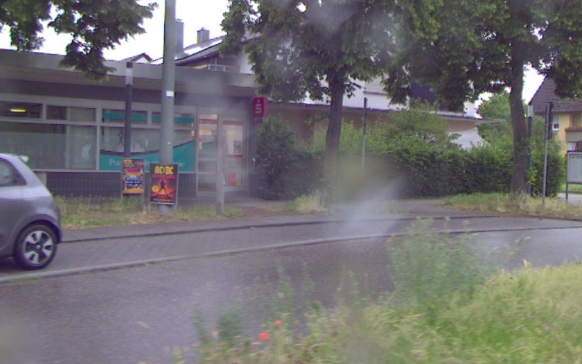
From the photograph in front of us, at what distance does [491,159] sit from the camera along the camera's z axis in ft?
93.7

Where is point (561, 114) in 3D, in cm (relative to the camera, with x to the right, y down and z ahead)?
(2582, -631, 6685)

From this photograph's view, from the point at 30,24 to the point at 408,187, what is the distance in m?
15.4

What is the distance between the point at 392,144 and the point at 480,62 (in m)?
4.23

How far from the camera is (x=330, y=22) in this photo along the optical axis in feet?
54.5

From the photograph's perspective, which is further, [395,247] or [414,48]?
[414,48]

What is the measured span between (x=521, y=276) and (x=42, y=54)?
15.5 metres

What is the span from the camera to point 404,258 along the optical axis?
16.7ft

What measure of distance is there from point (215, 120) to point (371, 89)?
423 inches

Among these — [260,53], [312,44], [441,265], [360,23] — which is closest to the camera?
[441,265]

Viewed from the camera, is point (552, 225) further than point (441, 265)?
Yes

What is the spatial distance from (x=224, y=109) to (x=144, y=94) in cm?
297

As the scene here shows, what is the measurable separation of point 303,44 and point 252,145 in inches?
239

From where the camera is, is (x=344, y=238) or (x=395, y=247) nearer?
(x=395, y=247)

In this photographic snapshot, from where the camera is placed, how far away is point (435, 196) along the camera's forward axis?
2339 cm

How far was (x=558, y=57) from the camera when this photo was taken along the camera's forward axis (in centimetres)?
2379

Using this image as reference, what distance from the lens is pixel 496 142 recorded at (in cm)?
2994

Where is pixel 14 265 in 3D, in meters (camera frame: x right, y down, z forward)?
(-3.55, 1.03, 8.60)

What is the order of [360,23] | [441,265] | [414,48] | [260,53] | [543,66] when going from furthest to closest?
[543,66]
[414,48]
[260,53]
[360,23]
[441,265]

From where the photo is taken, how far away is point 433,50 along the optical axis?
20.7 meters

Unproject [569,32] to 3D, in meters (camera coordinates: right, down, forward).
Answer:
(9.11, -4.73, 22.84)

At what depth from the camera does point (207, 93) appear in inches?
882

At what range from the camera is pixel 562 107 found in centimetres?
6675
